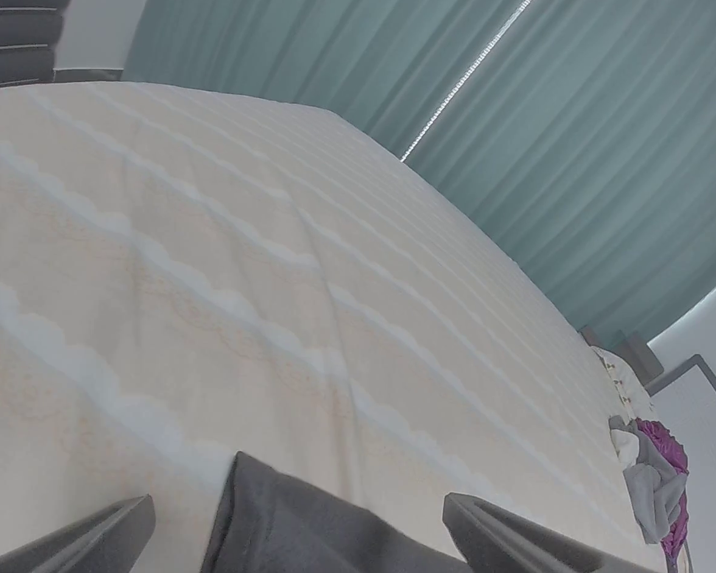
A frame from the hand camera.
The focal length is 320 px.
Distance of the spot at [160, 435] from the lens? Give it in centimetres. around 8.7 centimeters
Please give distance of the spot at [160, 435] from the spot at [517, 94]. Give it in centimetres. around 169.6 centimeters
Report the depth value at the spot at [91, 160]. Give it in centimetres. around 17.0 centimeters
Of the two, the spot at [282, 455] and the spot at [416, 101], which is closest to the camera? the spot at [282, 455]
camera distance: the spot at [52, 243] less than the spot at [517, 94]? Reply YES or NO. YES
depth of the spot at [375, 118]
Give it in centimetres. around 145.2 centimeters
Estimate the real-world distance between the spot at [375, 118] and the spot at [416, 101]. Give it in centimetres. around 19.8 centimeters
